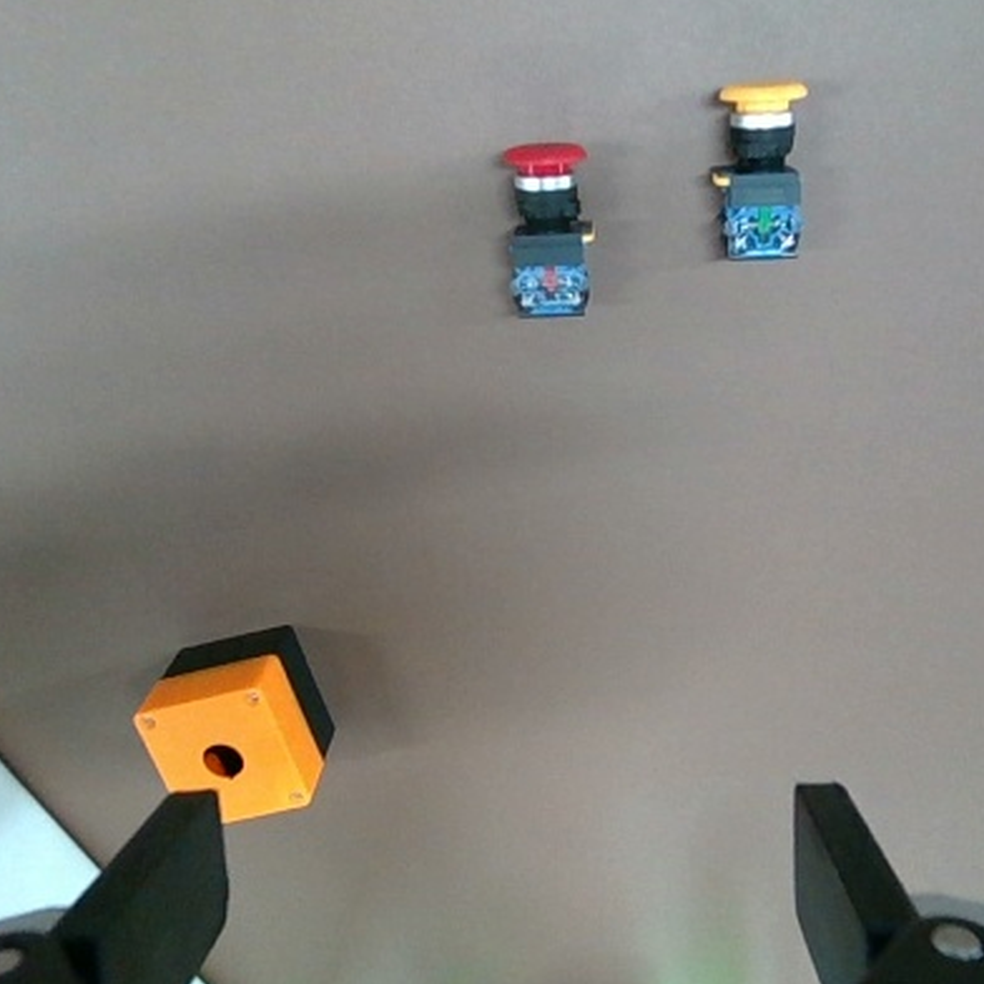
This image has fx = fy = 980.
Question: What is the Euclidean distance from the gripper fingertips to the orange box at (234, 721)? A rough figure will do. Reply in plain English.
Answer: That's about 381 mm.

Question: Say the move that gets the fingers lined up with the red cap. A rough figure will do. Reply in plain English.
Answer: The offset is 1 mm to the right and 157 mm up.

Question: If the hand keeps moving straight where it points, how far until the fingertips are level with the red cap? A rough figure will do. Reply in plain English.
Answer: I'd say 287 mm.

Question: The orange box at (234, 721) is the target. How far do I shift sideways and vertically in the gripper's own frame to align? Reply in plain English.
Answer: To line the gripper up with the orange box at (234, 721) in its own frame, it should move 160 mm to the left and 118 mm down.

